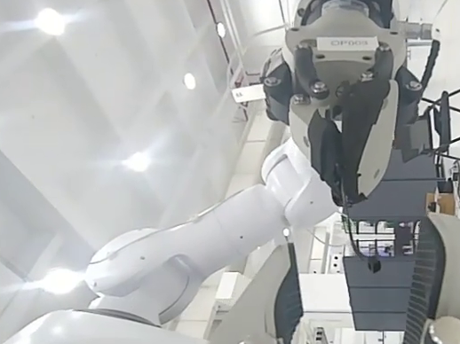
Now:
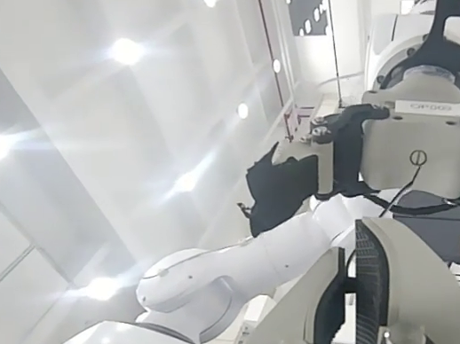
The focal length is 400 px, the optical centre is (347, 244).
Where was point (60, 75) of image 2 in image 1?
out of view
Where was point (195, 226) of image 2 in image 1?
[153, 208]
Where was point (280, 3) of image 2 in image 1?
out of view
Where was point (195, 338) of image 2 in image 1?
[155, 319]
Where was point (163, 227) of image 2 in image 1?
[119, 211]
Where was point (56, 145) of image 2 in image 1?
out of view
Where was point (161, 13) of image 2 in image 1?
out of view
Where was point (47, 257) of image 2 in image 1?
out of view
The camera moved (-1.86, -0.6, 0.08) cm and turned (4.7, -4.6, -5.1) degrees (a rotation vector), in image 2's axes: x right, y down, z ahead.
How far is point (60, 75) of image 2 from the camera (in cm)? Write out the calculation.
Same point in image 1: out of view, so can't triangulate
Depth ≈ 432.5 cm
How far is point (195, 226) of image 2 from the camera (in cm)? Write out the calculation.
Same point in image 1: (153, 208)
Lens distortion: small
Corrected for the turn = (153, 208) rotated by (-4.7, 4.6, 5.1) degrees = (195, 227)
Shift in y = 227 − 226 = 1 px, too small to triangulate
Depth ≈ 635.4 cm
